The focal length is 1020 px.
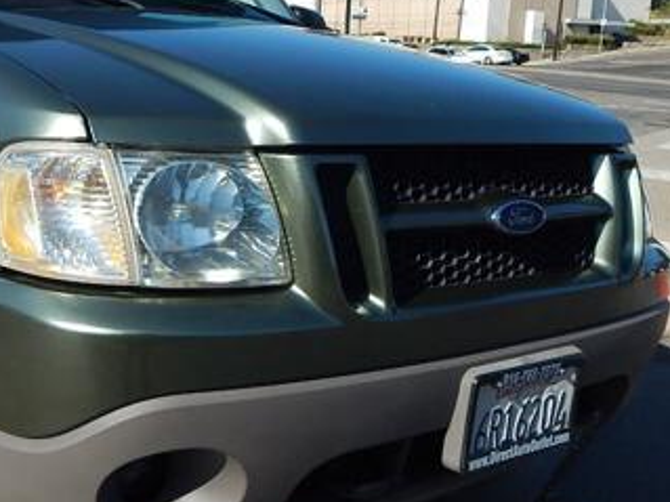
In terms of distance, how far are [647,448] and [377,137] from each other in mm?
2408

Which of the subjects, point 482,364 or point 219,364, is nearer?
point 219,364

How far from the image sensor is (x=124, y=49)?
85.5 inches

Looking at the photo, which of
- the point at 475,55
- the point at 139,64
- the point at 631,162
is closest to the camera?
the point at 139,64

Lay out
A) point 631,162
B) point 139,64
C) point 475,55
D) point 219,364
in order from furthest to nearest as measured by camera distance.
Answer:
point 475,55 > point 631,162 > point 139,64 > point 219,364

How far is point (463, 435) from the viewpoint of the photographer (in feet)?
6.88

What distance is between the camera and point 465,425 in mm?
2093

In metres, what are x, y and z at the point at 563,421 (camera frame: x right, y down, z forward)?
(0.50, 0.37, 2.37)

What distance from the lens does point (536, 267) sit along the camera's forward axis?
231cm

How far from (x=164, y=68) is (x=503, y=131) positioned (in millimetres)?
727

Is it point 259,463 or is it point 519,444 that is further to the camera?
point 519,444

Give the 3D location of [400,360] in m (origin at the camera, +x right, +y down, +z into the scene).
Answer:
(0.12, 0.20, 1.95)

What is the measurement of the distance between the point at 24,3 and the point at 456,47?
5965 centimetres

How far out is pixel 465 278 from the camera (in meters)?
2.14

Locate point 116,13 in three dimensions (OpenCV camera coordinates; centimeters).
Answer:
(-60, -65, 273)

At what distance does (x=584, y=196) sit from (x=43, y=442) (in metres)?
1.37

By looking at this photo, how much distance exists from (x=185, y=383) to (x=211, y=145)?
16.6 inches

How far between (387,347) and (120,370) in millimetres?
508

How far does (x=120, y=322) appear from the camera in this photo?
1699 mm

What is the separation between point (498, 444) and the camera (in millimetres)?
2200

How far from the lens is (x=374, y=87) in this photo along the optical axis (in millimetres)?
2184

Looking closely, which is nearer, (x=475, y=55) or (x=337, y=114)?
(x=337, y=114)

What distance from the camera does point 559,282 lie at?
2.33 m
